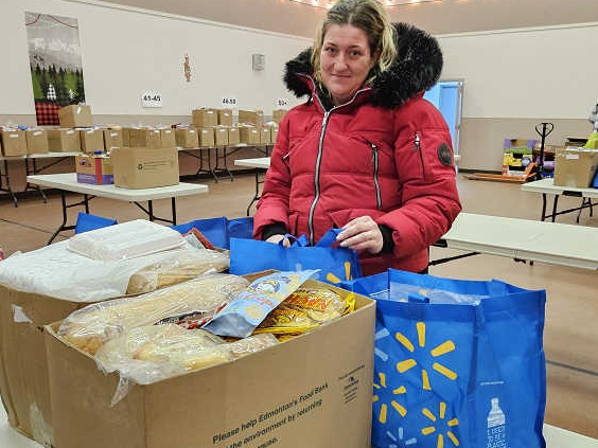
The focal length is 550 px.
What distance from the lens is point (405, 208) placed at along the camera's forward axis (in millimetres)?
1355

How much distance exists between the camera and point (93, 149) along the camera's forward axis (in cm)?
761

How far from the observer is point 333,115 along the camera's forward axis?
1.45 meters

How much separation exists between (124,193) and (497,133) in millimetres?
8943

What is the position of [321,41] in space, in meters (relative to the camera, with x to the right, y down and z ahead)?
(0.06, -0.48, 1.48)

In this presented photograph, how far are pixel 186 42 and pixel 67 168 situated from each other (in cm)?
292

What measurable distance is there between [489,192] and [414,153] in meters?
7.94

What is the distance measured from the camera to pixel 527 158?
394 inches

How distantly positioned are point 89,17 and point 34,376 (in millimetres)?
8531

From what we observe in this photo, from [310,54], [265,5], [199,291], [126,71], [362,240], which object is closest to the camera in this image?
[199,291]

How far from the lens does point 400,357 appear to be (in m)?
0.80

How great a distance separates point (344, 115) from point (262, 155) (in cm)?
969

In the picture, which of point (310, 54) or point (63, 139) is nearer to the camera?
point (310, 54)

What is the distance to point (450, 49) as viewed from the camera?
11.6 m

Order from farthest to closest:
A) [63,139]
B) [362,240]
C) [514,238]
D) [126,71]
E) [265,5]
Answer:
[265,5]
[126,71]
[63,139]
[514,238]
[362,240]

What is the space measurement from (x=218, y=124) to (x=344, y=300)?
28.9ft

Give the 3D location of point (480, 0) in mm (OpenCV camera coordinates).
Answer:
(3656, -4487, 11057)

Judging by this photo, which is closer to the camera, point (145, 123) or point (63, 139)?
point (63, 139)

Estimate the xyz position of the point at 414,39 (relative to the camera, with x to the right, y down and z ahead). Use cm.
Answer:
(30, -49, 146)

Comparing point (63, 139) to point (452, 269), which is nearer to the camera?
point (452, 269)

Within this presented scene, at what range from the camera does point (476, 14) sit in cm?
1115

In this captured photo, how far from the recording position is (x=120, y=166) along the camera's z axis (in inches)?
172

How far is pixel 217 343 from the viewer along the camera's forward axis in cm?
69
